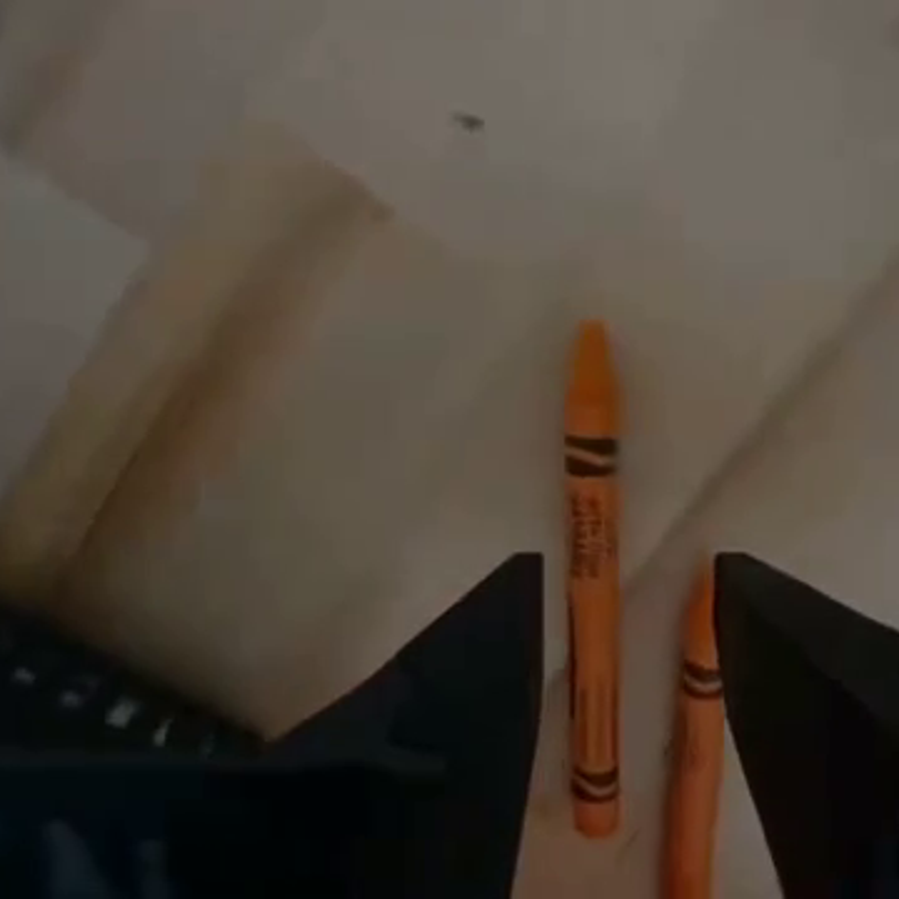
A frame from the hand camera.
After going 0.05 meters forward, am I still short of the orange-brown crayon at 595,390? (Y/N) N
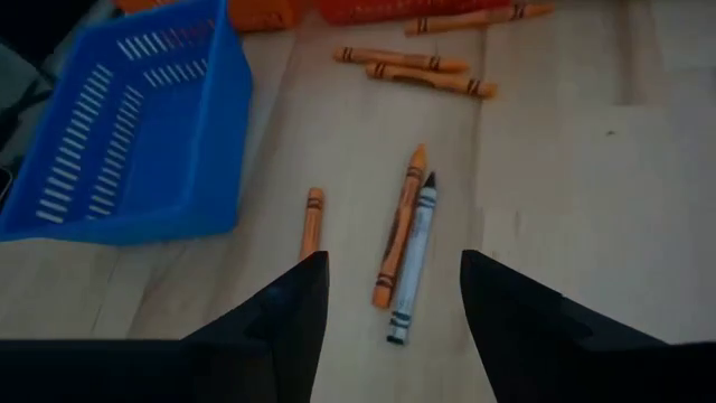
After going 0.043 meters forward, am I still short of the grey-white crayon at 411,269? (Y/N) Y
